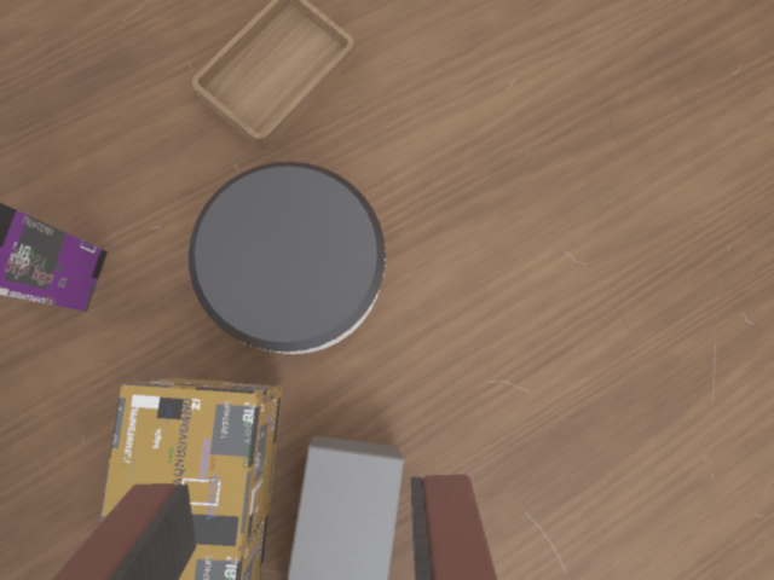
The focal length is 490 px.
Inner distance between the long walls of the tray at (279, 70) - 4.2 centimeters
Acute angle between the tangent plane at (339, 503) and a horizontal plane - 0 degrees
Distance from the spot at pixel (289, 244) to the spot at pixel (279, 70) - 10.7 centimeters
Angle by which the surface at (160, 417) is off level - 0 degrees
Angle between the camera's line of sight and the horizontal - 80 degrees
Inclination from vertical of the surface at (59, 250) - 0 degrees
